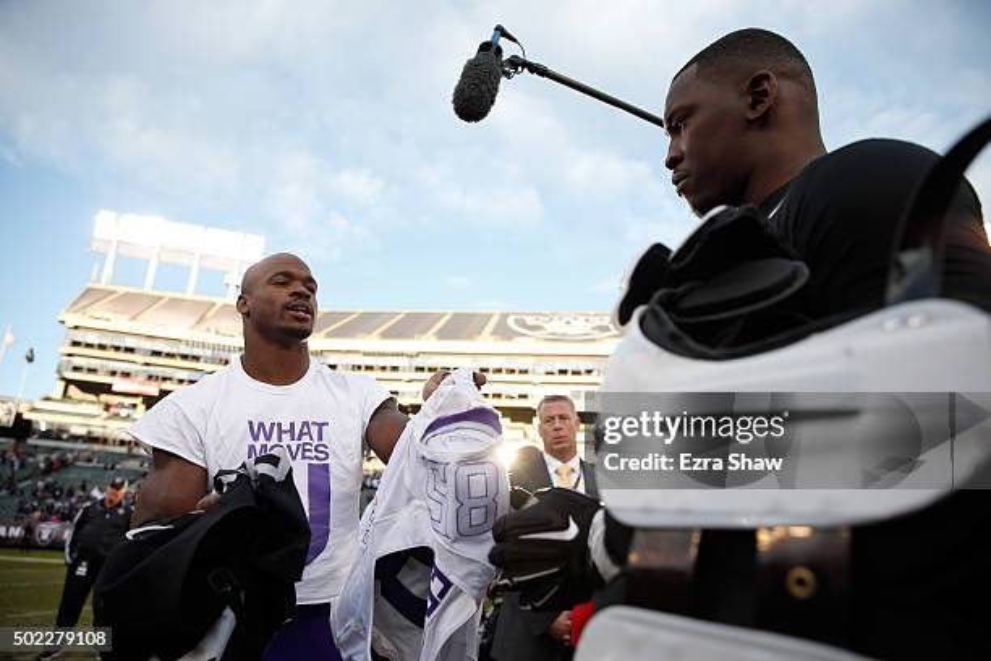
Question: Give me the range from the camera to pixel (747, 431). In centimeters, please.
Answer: 132cm

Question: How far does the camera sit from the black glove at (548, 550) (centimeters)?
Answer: 157cm

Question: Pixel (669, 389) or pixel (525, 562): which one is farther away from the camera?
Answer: pixel (525, 562)

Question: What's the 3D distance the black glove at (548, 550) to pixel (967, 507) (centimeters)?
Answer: 70cm

